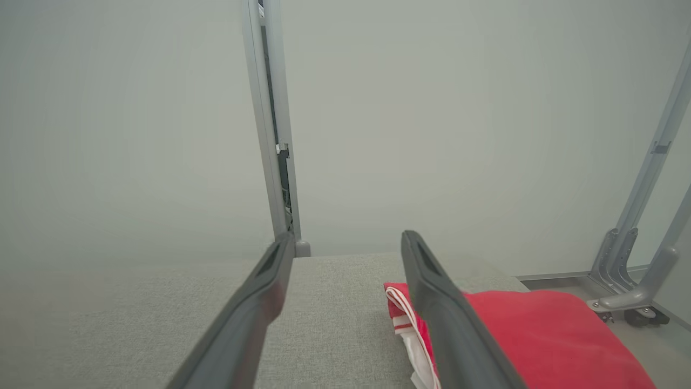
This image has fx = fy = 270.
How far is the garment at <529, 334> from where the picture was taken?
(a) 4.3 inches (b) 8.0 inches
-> (b)
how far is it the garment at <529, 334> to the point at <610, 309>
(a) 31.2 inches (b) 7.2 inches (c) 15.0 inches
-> (a)
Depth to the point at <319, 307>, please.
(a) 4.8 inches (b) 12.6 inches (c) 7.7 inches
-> (b)
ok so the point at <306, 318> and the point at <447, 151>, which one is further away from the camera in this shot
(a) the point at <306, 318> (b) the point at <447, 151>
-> (b)
